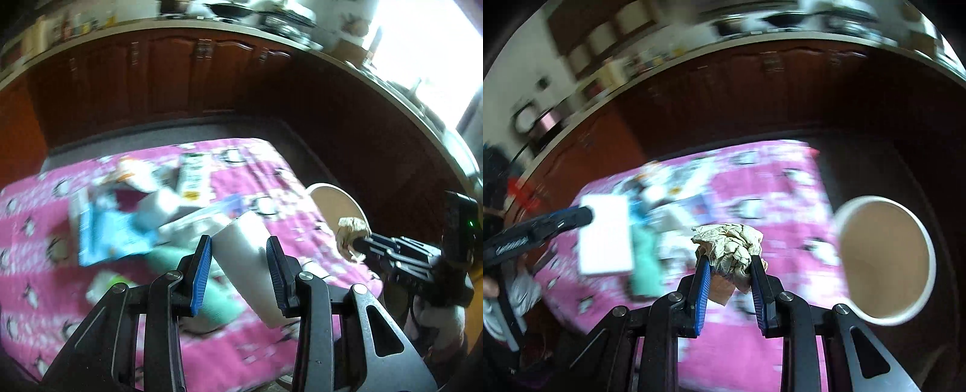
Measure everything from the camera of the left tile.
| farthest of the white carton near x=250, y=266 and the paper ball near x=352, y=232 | the paper ball |
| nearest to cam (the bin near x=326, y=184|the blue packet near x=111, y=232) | the blue packet |
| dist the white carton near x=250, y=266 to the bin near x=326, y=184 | 50.8cm |
